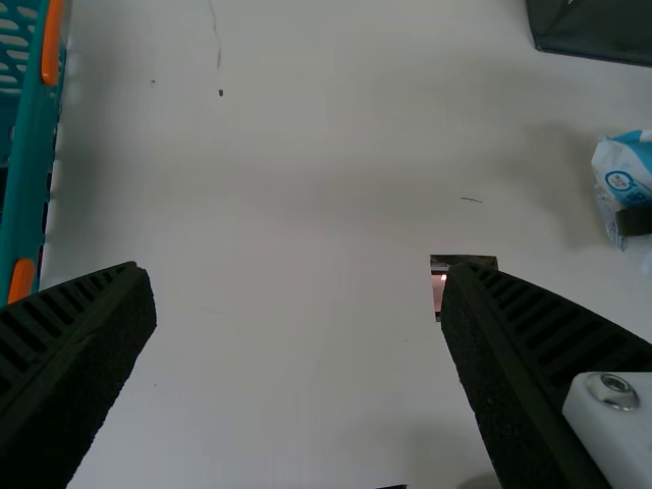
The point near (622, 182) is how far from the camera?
Its depth is about 34.9 centimetres.

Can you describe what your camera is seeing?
Two black ridged gripper fingers reach over a mostly bare white surface, with a teal basket with orange parts at the left, a crumpled white-and-blue plastic pack at the right, a dark item in the top right corner and a small shiny object partly hidden by the right finger.

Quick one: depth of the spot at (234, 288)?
31.9 centimetres from the camera.

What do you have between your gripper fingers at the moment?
Nothing, the gripper is open and empty.

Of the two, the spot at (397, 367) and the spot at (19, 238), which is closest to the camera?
The spot at (19, 238) is nearer.

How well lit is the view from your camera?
The scene is adequately lit with soft, slightly dim light and gentle shadows on the white surface.

